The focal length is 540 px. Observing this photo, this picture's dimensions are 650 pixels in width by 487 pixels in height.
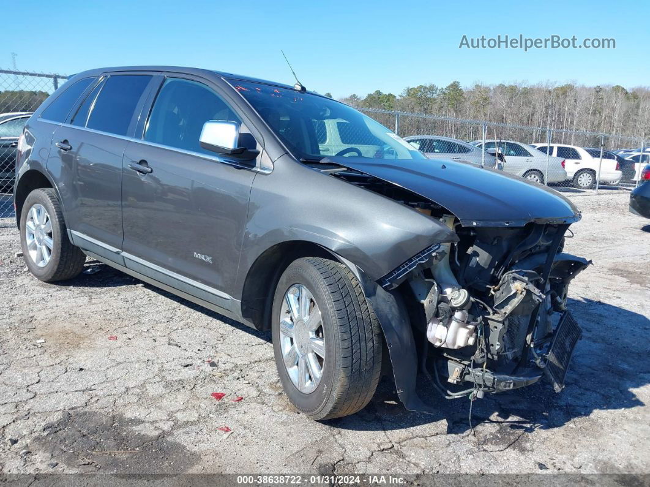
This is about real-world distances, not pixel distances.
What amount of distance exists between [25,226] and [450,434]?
4.34m

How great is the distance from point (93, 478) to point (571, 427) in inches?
99.5

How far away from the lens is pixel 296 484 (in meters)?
2.46

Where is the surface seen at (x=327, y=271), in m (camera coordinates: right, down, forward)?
(0.01, 0.14, 2.80)

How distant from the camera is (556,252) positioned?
3111 millimetres

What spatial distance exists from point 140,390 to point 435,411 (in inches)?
67.9

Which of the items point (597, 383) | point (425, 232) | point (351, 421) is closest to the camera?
point (425, 232)

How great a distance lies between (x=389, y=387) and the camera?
3467mm

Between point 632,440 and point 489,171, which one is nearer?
point 632,440

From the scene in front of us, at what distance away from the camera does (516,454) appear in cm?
279

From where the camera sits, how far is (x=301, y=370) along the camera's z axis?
2979 mm

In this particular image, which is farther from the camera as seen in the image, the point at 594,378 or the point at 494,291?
the point at 594,378

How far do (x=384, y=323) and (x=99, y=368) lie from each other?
2.01m

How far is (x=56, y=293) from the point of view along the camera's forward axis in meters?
4.90

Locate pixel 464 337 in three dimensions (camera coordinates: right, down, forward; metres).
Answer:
(0.65, 0.44, 2.54)

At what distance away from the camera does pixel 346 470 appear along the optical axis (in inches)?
102

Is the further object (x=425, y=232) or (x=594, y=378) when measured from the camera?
(x=594, y=378)

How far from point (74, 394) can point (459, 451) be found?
7.16 ft

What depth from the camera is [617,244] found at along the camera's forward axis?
865 cm

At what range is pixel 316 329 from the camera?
2871mm

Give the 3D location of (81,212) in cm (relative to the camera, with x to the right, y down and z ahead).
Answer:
(-199, -25, 445)

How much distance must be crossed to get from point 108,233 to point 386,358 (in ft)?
8.33

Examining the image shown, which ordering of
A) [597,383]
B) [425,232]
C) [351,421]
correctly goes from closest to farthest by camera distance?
1. [425,232]
2. [351,421]
3. [597,383]
